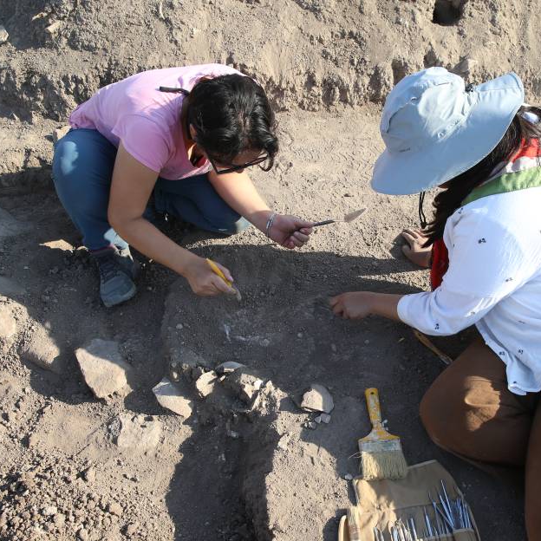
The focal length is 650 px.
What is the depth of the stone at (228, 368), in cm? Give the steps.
Endpoints: (216, 372), (240, 363)
Real span ≈ 9.8 cm
Span in the image = √((240 - 216)² + (372 - 363)²) = 26 px
Distance = focal length · real span / span in the image = 650 · 9.8 / 26 = 245.0 cm
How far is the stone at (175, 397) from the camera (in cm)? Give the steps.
Endpoints: (156, 383), (189, 416)
Real span ≈ 17.6 cm
Span in the image = √((189 - 156)² + (416 - 383)²) = 47 px
Distance = focal length · real span / span in the image = 650 · 17.6 / 47 = 243.4 cm
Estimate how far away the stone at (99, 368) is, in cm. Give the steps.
Endpoints: (92, 338), (123, 395)
Real span ≈ 24.9 cm
Span in the image = √((123 - 92)² + (395 - 338)²) = 65 px
Distance = focal length · real span / span in the image = 650 · 24.9 / 65 = 249.0 cm
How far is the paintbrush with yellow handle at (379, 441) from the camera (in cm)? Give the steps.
Endpoints: (375, 387), (384, 479)
Real span ≈ 30.8 cm
Span in the image = √((384 - 375)² + (479 - 387)²) = 92 px
Distance = focal length · real span / span in the image = 650 · 30.8 / 92 = 217.6 cm
